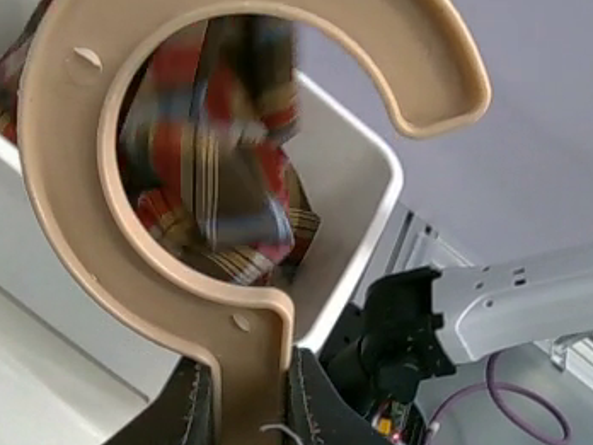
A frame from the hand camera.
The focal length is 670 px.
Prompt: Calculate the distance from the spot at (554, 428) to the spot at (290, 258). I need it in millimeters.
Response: 401 mm

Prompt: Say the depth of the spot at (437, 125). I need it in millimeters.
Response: 108 mm

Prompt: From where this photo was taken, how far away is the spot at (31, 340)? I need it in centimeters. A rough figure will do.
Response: 49 cm

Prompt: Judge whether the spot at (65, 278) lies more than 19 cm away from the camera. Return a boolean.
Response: True

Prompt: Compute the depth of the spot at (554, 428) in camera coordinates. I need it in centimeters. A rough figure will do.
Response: 75 cm

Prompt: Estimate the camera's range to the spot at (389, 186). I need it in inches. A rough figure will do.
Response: 22 in

